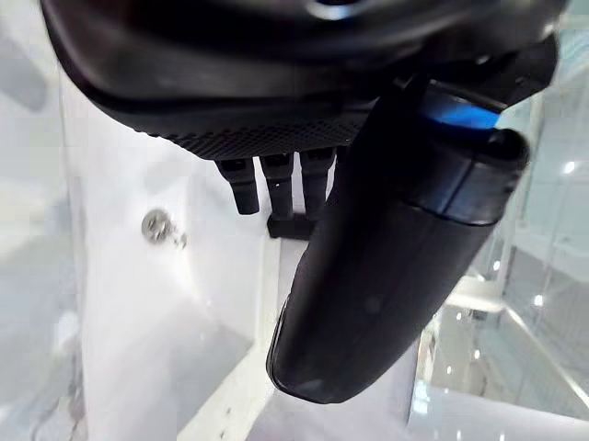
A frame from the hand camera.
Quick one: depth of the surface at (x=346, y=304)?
It's roughly 2.8 inches from the lens.
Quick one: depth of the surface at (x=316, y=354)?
It's roughly 3.2 inches from the lens.
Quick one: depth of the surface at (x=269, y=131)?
It's roughly 3.1 inches from the lens.
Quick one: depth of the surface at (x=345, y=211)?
It's roughly 2.6 inches from the lens.
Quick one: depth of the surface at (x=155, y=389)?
It's roughly 16.3 inches from the lens.
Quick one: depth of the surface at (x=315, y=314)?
It's roughly 3.0 inches from the lens.
